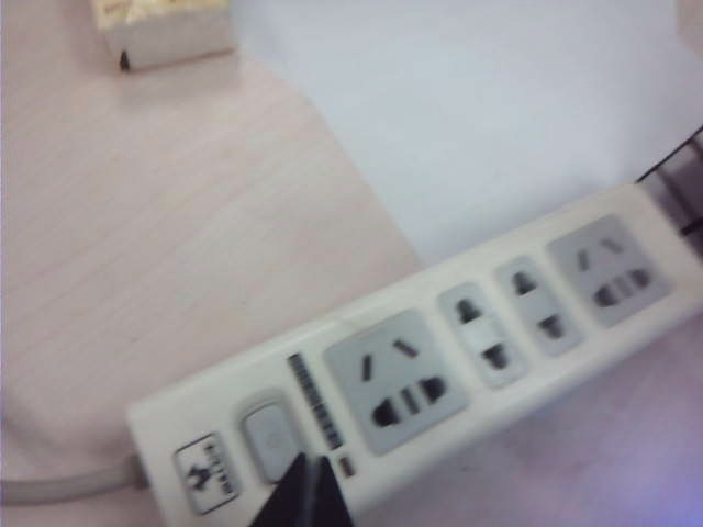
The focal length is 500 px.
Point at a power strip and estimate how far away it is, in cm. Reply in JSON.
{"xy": [441, 362], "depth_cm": 15.3}
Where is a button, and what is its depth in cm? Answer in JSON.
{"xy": [269, 435], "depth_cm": 13.8}
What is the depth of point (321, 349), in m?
0.150
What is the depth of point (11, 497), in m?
0.153
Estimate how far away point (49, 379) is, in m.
0.169
